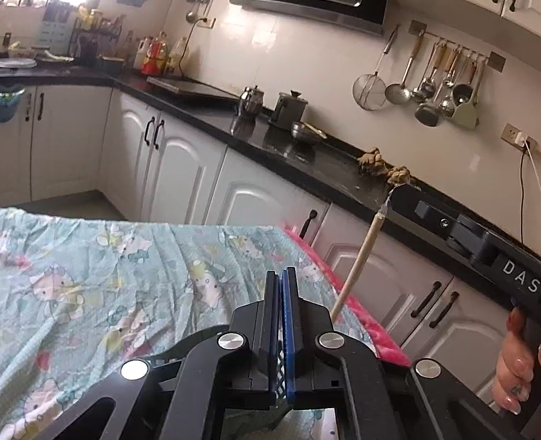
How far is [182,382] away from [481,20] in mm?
1257

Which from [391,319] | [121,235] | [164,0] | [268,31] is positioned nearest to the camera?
[121,235]

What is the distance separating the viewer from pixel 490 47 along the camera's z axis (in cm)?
86.4

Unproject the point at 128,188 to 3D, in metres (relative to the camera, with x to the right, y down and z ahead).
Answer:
(-0.682, -0.146, 1.362)

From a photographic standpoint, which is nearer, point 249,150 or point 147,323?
point 147,323

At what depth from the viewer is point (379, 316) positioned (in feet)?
2.653

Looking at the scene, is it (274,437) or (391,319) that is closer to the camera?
(274,437)

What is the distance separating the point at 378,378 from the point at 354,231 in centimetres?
76.0

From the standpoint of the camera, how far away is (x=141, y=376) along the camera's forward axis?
6.4 centimetres

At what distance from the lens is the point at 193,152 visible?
3.497 feet

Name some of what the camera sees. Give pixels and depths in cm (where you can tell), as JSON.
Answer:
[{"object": "Hello Kitty cloth", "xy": [77, 291], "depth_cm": 42.3}, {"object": "wooden-handled utensil", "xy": [359, 259]}, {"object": "strainer", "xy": [397, 93], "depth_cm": 112.4}]

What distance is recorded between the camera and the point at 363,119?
1243 millimetres

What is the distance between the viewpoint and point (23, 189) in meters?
1.127

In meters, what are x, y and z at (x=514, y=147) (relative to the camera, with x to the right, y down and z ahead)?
(0.976, -0.281, 0.914)

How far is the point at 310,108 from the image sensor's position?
136.4 cm

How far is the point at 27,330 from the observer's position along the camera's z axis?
31.6 cm

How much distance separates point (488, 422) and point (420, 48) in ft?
4.512

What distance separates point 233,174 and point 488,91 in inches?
41.91
